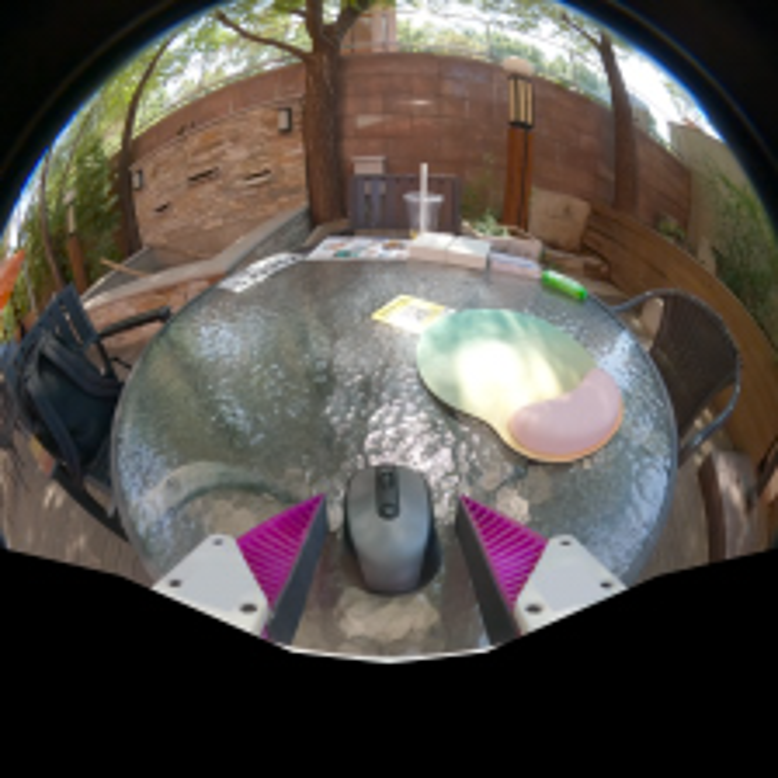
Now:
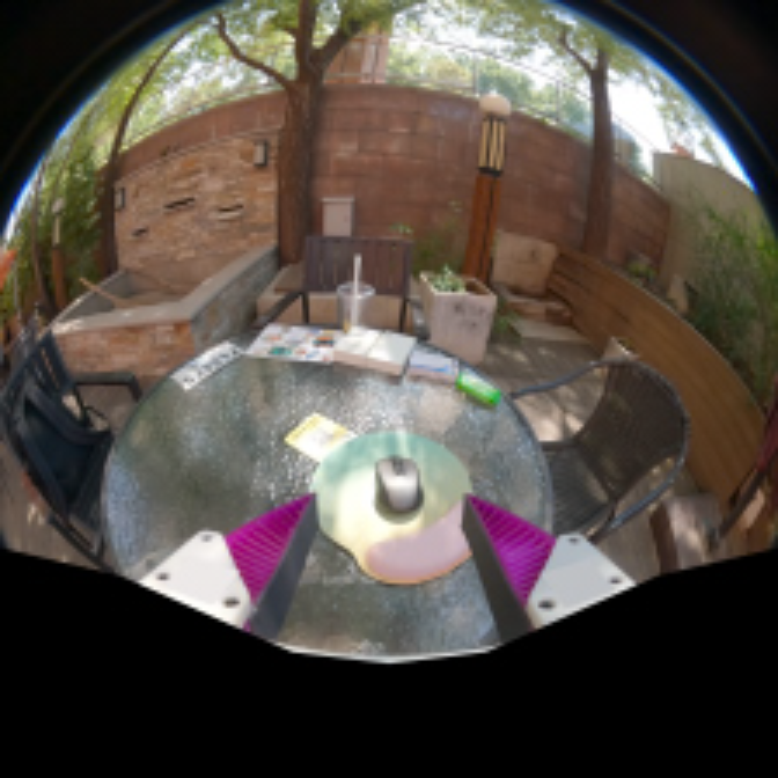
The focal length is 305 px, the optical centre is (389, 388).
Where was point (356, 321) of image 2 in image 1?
[425, 228]
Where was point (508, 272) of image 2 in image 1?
[544, 227]
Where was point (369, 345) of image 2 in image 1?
[447, 243]
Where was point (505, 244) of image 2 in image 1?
[539, 200]
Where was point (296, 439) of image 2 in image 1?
[386, 316]
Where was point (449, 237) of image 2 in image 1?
[483, 193]
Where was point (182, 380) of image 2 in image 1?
[232, 285]
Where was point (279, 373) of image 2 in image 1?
[349, 271]
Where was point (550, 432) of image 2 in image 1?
hidden
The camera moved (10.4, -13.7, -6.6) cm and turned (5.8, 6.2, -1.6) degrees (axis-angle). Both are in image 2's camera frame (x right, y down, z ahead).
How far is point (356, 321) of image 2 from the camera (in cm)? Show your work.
In image 1: (425, 228)
Lens distortion: too large to triangulate
Depth by eye ~ 73.6 cm
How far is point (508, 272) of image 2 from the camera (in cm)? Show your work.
In image 1: (544, 227)
Lens distortion: too large to triangulate
Depth by eye ~ 331.2 cm
